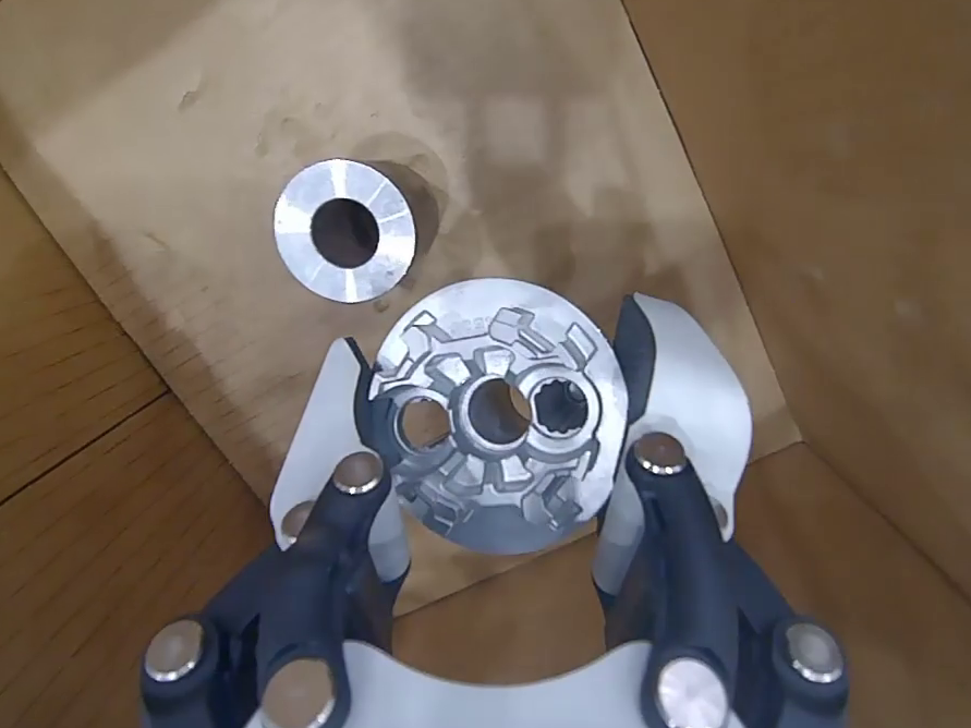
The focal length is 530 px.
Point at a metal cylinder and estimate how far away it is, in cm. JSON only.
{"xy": [344, 221], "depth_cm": 15.2}
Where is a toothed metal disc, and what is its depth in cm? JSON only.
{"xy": [523, 377], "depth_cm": 11.0}
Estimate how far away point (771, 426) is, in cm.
22.0
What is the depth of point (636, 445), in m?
0.09
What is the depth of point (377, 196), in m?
0.14
